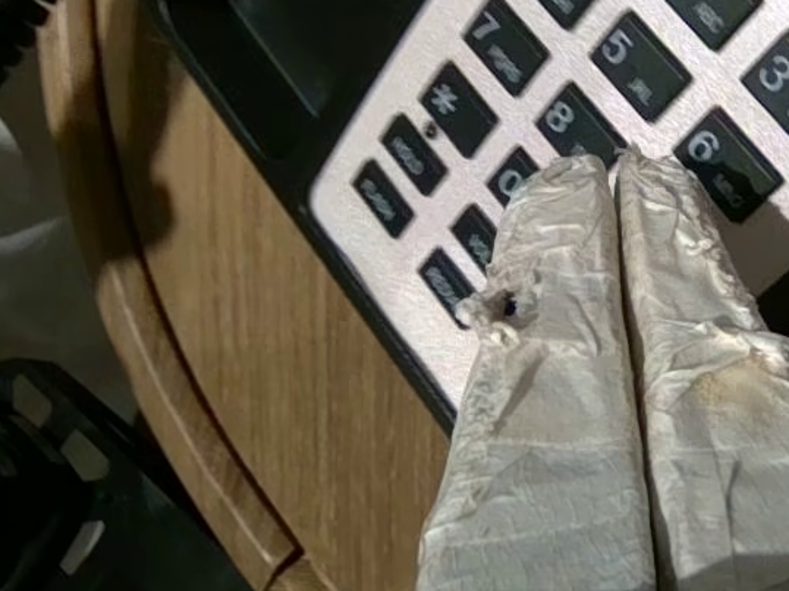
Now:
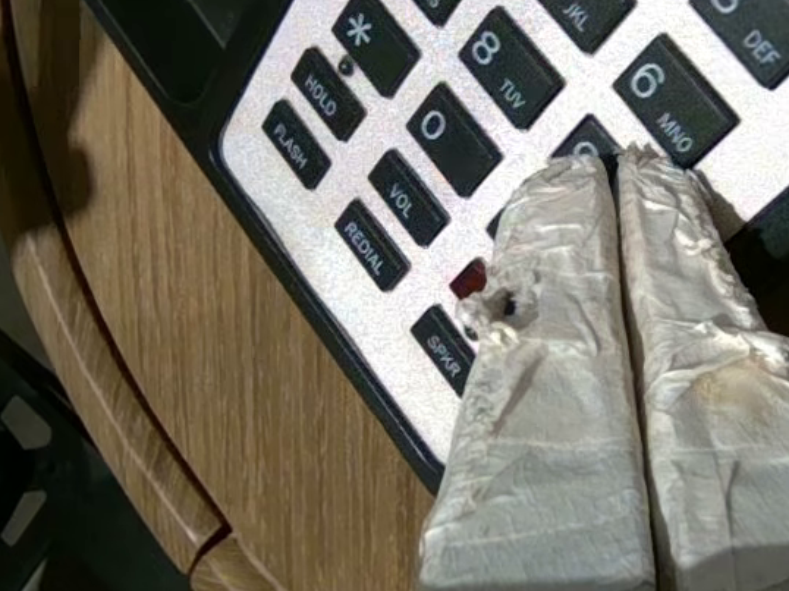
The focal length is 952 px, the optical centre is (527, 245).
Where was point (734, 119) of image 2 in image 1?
[779, 179]
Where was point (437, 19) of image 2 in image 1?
[515, 92]
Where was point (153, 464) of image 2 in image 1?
[230, 490]
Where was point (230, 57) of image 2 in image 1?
[322, 123]
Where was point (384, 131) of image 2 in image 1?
[465, 187]
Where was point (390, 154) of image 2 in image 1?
[470, 208]
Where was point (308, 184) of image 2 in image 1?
[394, 233]
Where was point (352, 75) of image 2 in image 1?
[436, 138]
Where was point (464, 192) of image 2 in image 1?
hidden
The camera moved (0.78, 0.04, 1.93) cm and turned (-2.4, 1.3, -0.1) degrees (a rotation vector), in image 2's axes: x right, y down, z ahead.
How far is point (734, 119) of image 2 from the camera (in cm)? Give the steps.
Same point in image 1: (779, 179)
Lens distortion: small
Corrected for the turn = (779, 179) rotated by (2.4, -1.3, 0.1) degrees = (757, 140)
Shift in x = 757 - 734 = 23 px
Pixels from centre = 757 - 527 = 230 px
Depth = (focal length * move right - pixels from centre * move ahead) / shift = (952 * 0.78 - 230 * 1.93) / 23 = (742.56 - 443.9) / 23 = 298.66 / 23 = 13.0 cm
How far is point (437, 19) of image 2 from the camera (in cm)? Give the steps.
Same point in image 1: (515, 92)
Lens distortion: small
Corrected for the turn = (515, 92) rotated by (2.4, -1.3, 0.1) degrees = (494, 51)
Shift in x = 494 - 437 = 57 px
Pixels from centre = 494 - 527 = -33 px
Depth = (focal length * move right - pixels from centre * move ahead) / shift = (952 * 0.78 - (-33) * 1.93) / 57 = (742.56 - (-63.69)) / 57 = 806.25 / 57 = 14.1 cm
